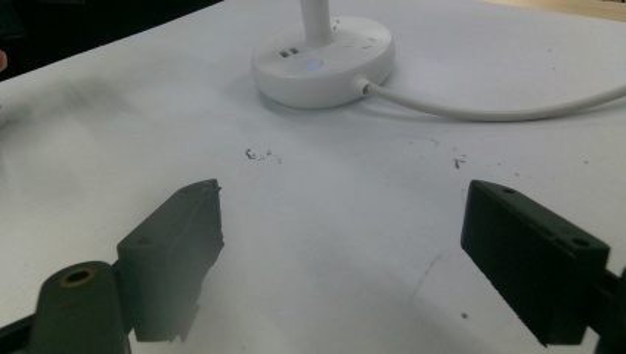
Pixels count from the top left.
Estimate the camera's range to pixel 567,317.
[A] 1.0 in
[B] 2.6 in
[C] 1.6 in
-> B
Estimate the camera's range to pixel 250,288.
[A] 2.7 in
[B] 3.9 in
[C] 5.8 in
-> C
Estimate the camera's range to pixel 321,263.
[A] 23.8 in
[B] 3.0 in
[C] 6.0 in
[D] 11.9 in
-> C
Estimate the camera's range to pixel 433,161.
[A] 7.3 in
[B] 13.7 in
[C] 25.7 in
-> A
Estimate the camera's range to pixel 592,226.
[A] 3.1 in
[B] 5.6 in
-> B
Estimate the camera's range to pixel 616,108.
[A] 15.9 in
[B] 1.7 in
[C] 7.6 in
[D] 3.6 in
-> C
